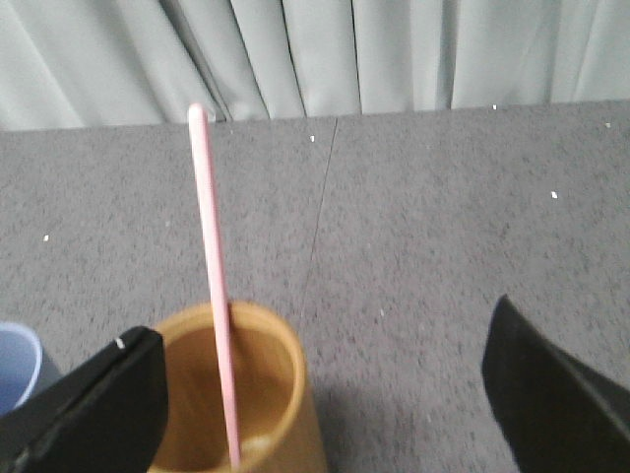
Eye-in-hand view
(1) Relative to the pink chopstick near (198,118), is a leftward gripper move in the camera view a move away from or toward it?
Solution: Toward
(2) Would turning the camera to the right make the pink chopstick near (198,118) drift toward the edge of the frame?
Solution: Yes
